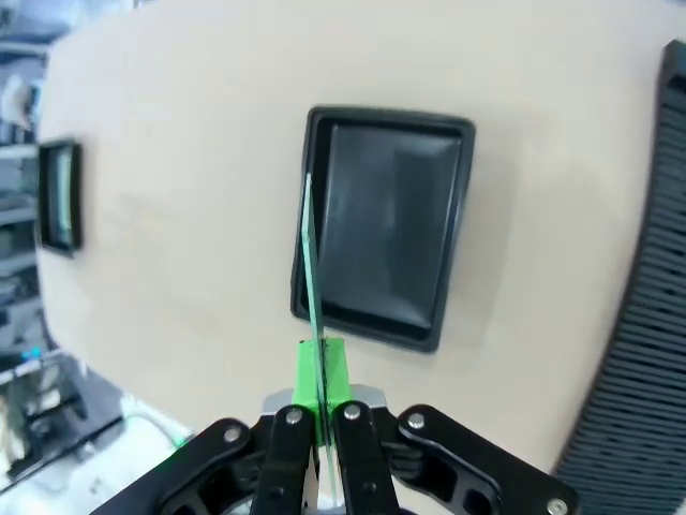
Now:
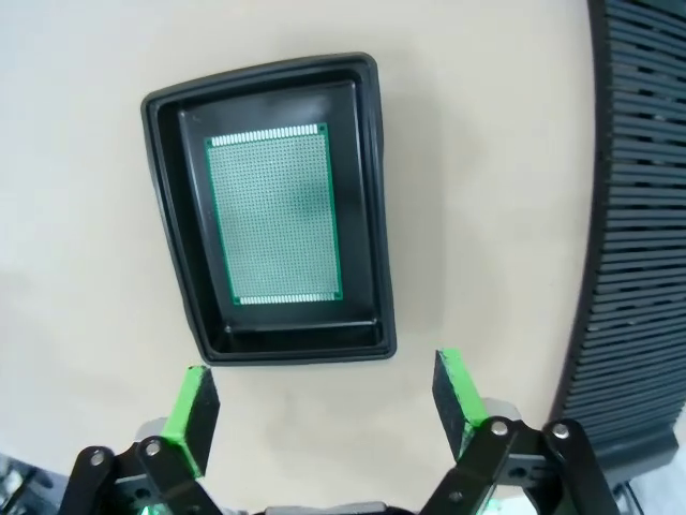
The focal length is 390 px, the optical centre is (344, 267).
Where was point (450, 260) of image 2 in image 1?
[499, 297]
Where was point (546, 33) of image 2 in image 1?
[617, 137]
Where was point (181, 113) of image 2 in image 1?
[335, 127]
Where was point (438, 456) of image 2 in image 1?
hidden
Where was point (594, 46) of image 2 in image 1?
[656, 154]
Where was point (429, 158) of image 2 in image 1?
[502, 212]
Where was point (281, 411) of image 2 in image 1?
hidden
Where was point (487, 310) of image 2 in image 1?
[517, 349]
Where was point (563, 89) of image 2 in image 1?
[621, 185]
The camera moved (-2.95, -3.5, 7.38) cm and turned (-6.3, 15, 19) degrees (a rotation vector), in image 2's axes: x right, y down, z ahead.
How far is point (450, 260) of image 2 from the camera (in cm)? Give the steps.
Match in image 1: (499, 297)
Lens distortion: too large to triangulate
Estimated depth: about 25.7 cm
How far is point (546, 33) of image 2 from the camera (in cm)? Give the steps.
Match in image 1: (617, 137)
Lens distortion: too large to triangulate
Estimated depth: about 19.4 cm
